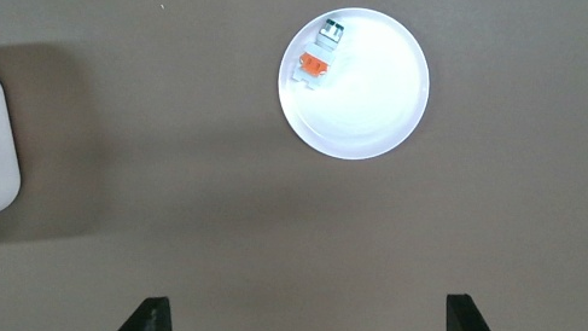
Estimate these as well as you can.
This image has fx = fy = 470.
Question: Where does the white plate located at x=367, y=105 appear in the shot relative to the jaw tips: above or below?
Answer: above

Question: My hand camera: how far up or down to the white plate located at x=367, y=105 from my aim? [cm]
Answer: up by 4.7 centimetres

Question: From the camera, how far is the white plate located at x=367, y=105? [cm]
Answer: 59.0 centimetres

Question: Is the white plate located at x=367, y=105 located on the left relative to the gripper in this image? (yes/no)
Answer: no

